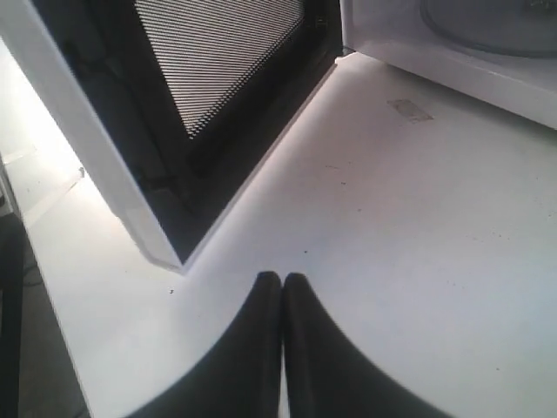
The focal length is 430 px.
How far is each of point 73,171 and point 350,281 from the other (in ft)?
1.112

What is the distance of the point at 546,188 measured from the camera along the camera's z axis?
350 millimetres

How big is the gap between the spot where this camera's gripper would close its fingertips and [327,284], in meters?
0.206

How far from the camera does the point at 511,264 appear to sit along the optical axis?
0.306 meters

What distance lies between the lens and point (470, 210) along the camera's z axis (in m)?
0.348

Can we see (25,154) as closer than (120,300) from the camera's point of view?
No

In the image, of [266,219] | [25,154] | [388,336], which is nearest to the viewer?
[388,336]

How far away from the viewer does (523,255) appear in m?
0.309

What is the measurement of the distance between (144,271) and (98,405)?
0.352 feet

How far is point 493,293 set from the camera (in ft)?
0.959

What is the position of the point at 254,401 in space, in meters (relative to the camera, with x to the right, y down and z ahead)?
(-0.003, 0.030, 0.061)

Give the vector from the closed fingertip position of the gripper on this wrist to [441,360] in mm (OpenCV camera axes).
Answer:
(99, 70, 146)

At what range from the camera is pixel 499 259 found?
1.017ft

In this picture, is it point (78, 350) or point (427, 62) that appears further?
point (427, 62)

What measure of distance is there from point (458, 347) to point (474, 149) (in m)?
0.202

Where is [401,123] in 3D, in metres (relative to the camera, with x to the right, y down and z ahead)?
(0.130, -0.071, 0.450)

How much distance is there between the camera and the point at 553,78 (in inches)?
13.16

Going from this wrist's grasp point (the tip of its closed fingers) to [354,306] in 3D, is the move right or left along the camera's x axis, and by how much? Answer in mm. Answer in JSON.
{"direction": "right", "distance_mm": 53}

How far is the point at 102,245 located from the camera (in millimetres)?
393

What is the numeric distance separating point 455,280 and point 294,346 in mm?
254

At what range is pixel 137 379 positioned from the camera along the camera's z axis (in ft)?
0.956

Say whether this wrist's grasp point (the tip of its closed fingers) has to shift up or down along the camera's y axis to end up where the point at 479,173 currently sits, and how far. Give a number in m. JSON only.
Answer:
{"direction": "up", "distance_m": 0.049}

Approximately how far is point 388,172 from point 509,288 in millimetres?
145

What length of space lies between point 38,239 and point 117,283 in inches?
4.48

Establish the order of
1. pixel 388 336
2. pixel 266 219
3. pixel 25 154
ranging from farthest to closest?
pixel 25 154, pixel 266 219, pixel 388 336

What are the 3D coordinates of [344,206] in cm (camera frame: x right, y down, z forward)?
(5.9, 1.4, 37.7)
